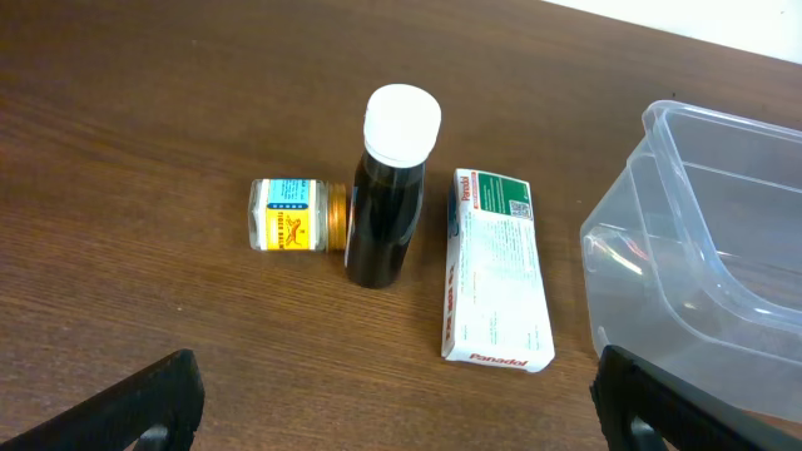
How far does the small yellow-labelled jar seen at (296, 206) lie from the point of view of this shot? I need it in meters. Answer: In this image, the depth of the small yellow-labelled jar seen at (296, 206) is roughly 0.212 m.
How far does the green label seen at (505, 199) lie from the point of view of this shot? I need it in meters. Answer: In this image, the depth of the green label seen at (505, 199) is roughly 0.256 m.
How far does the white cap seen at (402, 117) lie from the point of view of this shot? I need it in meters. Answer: In this image, the depth of the white cap seen at (402, 117) is roughly 0.160 m.
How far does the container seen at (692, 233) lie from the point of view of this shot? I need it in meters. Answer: In this image, the depth of the container seen at (692, 233) is roughly 0.171 m.
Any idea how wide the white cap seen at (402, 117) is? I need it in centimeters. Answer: Width-wise, the white cap seen at (402, 117) comes in at 2.9 cm.
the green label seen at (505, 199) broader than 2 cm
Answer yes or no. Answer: Yes.
